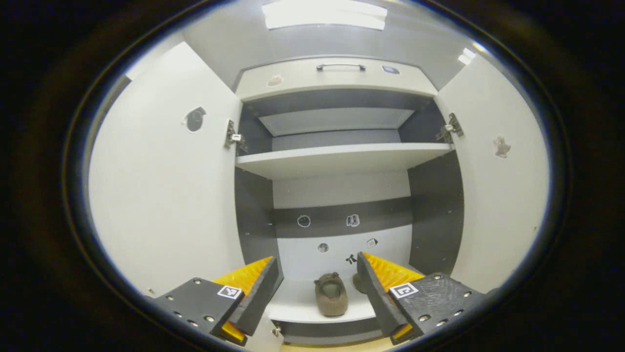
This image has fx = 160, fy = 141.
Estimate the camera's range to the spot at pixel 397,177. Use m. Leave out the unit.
0.488
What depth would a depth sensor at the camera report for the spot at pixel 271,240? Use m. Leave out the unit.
0.442
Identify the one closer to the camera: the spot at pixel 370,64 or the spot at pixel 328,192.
spot at pixel 370,64
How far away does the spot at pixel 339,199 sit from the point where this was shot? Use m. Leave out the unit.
0.501
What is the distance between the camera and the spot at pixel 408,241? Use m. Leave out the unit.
0.448
